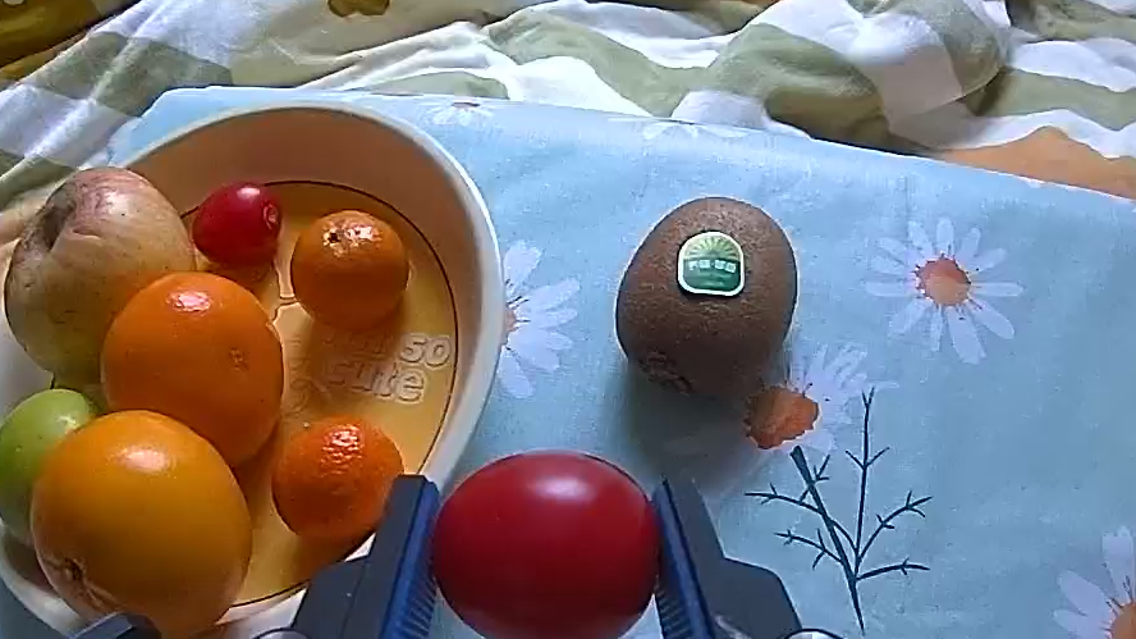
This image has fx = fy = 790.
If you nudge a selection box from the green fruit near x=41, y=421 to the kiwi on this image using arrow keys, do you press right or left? right
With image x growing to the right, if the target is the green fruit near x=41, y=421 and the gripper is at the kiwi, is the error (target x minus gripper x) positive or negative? negative
